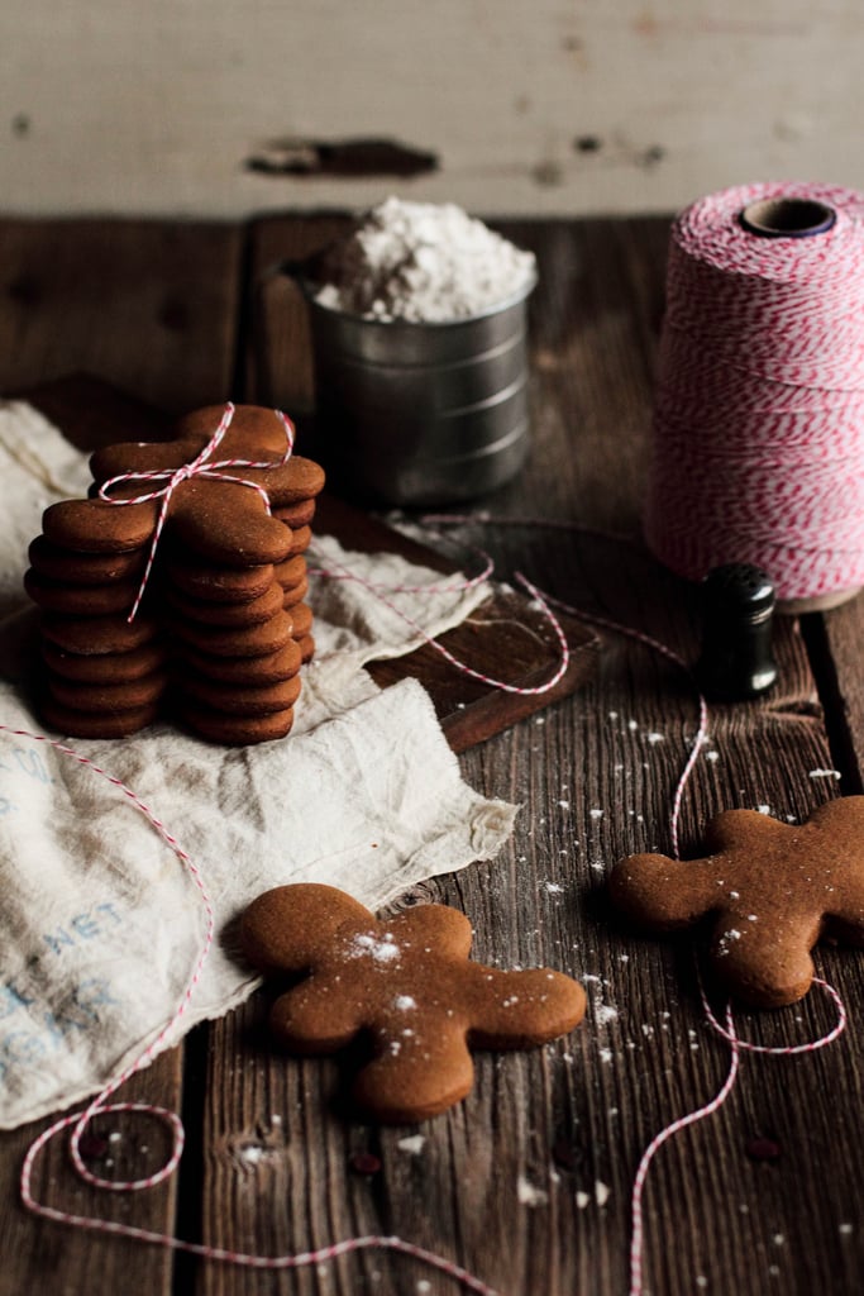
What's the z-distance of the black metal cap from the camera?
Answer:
Roughly 63.8cm
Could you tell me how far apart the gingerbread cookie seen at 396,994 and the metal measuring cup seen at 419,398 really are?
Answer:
Roughly 24.5cm
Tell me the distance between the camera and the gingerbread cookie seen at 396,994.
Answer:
Roughly 54.4cm
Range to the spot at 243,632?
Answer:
Roughly 59.0cm
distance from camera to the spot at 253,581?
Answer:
Roughly 58.3cm
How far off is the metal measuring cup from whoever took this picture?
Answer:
Roughly 72.1cm
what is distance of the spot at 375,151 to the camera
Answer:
Roughly 94.5cm
